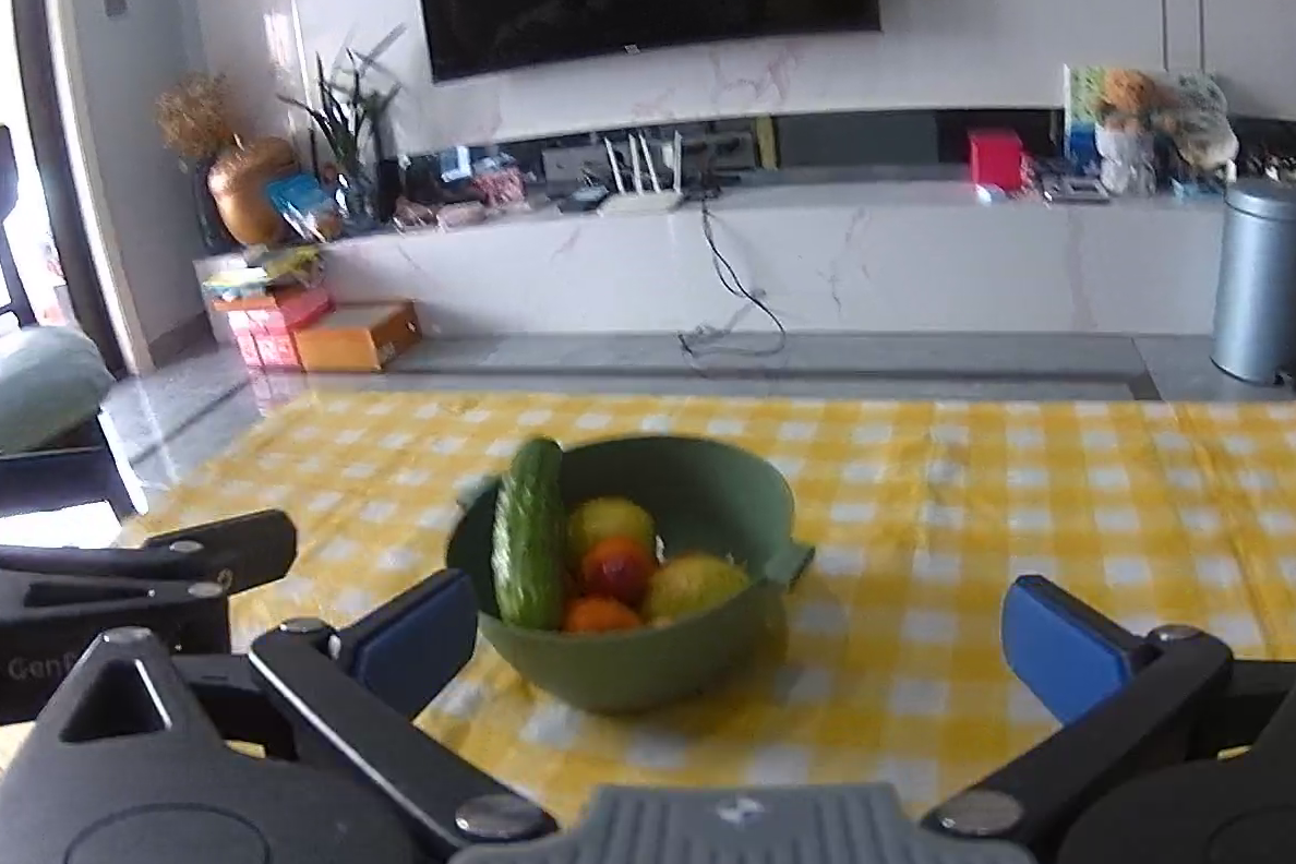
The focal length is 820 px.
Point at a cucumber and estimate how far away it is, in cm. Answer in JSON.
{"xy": [527, 558], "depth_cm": 40.1}
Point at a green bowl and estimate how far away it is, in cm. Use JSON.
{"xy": [715, 499], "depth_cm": 51.6}
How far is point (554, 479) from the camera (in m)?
0.46
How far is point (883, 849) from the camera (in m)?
0.05
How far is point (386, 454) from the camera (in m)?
0.71
